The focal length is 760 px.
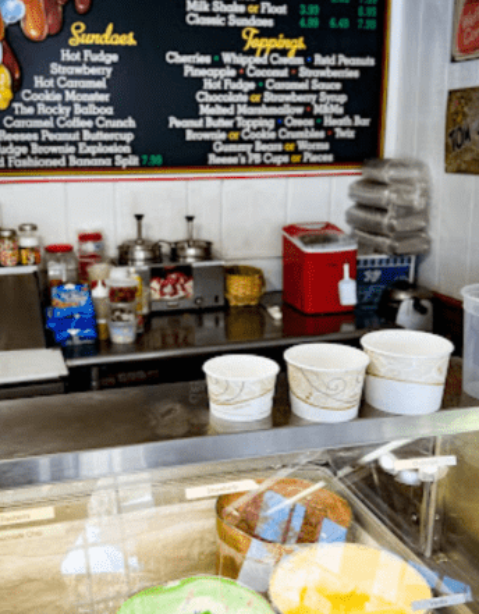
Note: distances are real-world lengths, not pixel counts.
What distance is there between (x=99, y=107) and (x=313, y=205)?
3.86 ft

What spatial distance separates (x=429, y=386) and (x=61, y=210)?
8.29 ft

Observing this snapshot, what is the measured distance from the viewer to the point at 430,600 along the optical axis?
1.46 m

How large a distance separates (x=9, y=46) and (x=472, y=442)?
8.83 feet

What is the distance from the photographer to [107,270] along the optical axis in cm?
335

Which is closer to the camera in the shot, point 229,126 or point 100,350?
point 100,350

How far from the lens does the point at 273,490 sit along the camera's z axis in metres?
1.52

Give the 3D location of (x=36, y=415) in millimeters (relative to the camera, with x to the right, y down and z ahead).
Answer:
(-355, 190, 1309)

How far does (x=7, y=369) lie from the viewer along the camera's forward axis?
8.76 feet

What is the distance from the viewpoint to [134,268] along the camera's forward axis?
3.28 meters

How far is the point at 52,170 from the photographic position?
11.3 feet

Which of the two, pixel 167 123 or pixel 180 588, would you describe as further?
pixel 167 123

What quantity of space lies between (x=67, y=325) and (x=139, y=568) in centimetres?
171

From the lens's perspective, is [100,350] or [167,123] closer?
[100,350]

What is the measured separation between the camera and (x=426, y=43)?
145 inches

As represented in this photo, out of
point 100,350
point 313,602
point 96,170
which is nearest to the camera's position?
point 313,602

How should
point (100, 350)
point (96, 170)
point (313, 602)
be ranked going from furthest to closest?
point (96, 170), point (100, 350), point (313, 602)

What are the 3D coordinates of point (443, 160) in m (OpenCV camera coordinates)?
(0.95, -0.68, 3.59)

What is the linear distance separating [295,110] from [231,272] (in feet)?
2.82

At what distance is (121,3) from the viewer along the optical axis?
3405mm

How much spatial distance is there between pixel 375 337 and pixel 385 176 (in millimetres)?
2443

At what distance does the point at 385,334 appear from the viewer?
4.79ft

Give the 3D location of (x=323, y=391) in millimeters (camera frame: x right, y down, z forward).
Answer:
(142, 144, 1279)
